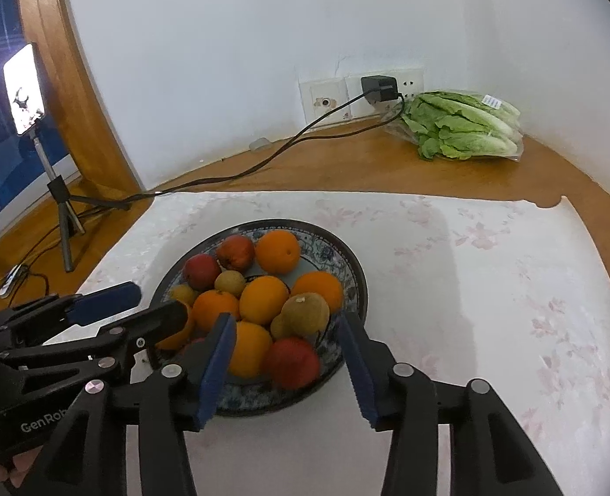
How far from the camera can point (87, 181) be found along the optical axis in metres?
0.365

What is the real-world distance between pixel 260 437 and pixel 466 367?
0.447 ft

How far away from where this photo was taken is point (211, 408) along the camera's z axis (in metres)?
0.070

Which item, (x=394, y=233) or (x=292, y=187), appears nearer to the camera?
(x=394, y=233)

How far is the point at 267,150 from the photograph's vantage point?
441 mm

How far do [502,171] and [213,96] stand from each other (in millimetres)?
459

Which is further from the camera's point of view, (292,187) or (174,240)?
(292,187)

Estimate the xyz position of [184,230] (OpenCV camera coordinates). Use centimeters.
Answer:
(-14.4, -2.1, 30.1)

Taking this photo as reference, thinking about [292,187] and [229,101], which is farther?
[229,101]

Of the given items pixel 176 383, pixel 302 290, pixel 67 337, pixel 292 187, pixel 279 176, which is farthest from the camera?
pixel 279 176

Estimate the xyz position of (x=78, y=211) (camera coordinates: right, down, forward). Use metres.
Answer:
(-0.426, -0.071, 0.375)

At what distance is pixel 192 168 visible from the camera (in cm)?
44.7

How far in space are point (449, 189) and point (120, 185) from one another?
52.0cm

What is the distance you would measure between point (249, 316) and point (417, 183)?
0.248m

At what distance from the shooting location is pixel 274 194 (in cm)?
32.9

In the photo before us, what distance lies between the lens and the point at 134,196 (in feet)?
1.359

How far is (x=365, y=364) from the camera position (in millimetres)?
82

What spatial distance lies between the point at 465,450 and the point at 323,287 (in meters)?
0.129

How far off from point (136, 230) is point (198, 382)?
0.336 m

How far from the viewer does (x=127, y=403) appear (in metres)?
0.059

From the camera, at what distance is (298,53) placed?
37.5cm

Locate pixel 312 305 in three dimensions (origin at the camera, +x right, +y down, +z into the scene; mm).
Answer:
(4, 32, 147)

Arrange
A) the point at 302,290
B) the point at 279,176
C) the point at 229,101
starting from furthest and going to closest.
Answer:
the point at 229,101 → the point at 279,176 → the point at 302,290
